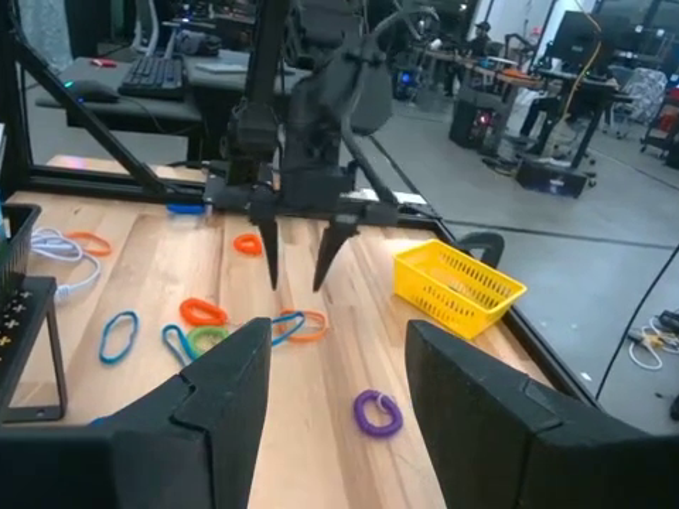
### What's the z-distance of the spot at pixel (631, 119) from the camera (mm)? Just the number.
5641

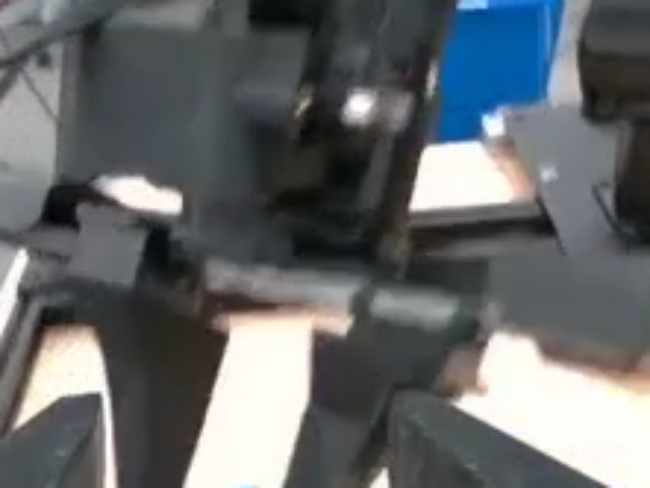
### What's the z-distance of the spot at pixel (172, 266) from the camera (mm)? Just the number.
244

